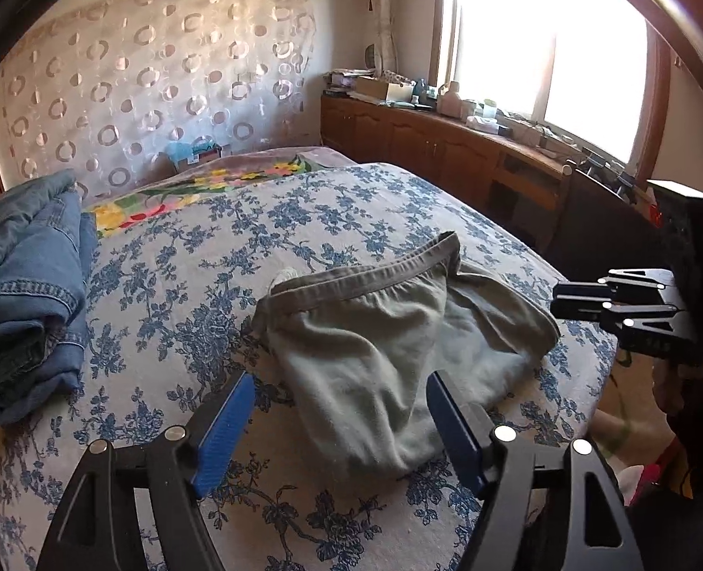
Operator: distance camera point (327, 361)
Tell me briefly.
Robot: Roughly 156 millimetres.
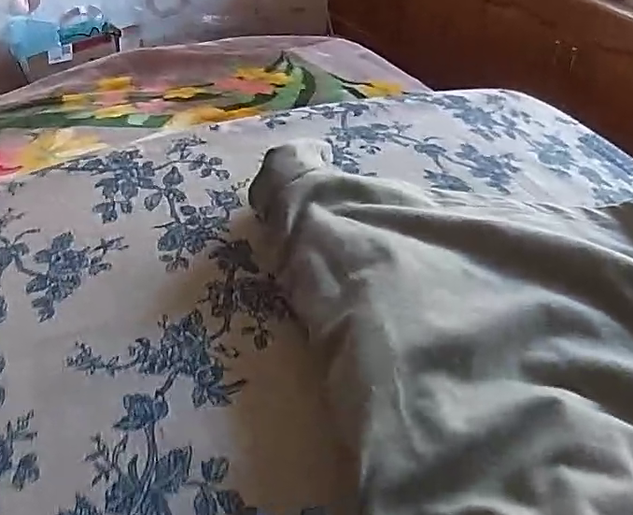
Operator: distance camera point (371, 63)
Tell me briefly.
Robot: Roughly 1262 millimetres.
